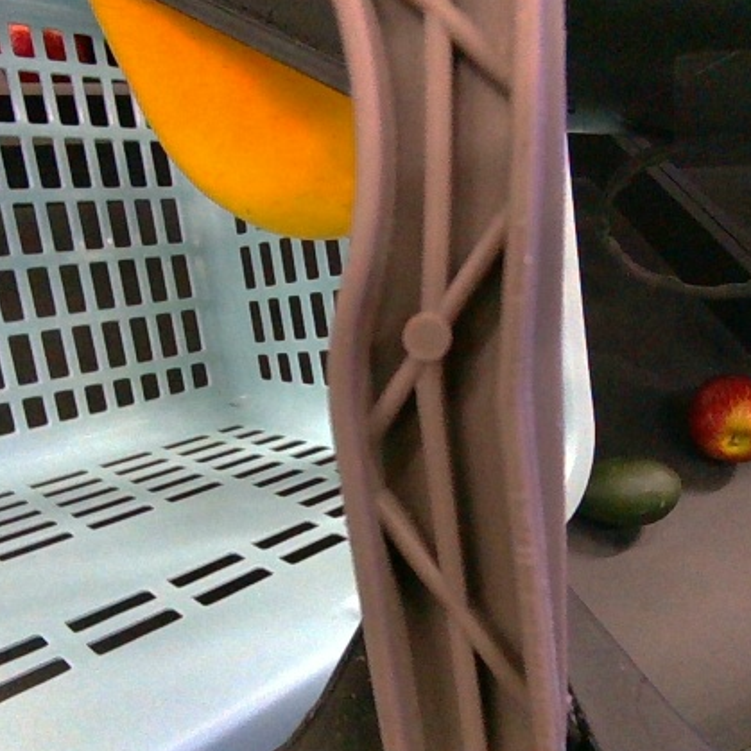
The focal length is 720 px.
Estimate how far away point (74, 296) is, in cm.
38.5
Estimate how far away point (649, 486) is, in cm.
61.0
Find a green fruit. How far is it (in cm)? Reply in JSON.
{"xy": [631, 492], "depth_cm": 60.8}
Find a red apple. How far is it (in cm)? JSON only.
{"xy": [733, 418], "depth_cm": 67.9}
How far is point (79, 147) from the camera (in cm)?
36.9
